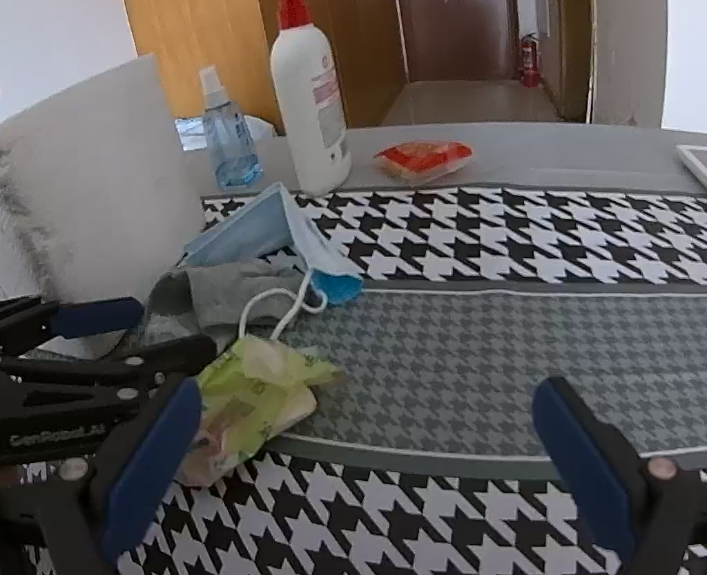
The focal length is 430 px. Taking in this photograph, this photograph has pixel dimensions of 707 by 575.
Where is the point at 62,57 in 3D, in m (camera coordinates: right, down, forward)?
(-0.988, -0.745, 1.008)

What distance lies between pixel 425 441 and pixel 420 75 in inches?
151.35

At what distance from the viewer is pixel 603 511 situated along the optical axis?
66mm

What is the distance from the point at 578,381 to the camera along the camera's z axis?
7.00 inches

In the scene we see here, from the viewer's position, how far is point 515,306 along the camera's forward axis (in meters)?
0.223

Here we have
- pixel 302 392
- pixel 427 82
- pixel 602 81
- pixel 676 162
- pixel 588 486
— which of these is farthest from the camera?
pixel 427 82

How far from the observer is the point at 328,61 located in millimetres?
318

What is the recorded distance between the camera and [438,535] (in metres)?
0.140

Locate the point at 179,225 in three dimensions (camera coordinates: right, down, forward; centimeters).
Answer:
(-14.0, -4.8, 31.7)

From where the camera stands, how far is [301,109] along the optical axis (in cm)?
31.8

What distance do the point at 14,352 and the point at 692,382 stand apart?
330 mm

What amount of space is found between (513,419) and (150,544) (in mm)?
172

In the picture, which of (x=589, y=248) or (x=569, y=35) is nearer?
(x=589, y=248)

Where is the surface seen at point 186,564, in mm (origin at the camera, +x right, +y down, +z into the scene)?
(-70, 117, 140)

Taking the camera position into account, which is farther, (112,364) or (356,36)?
(356,36)

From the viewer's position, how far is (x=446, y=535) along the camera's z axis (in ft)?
0.456

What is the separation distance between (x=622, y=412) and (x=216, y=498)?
18.6 cm

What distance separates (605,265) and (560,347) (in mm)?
79

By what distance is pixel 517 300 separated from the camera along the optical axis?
22.7cm

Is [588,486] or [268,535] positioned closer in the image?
[588,486]

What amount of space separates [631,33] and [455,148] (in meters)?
1.343

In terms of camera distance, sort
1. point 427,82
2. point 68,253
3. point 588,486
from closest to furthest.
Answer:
point 588,486 < point 68,253 < point 427,82

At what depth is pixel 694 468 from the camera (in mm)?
125
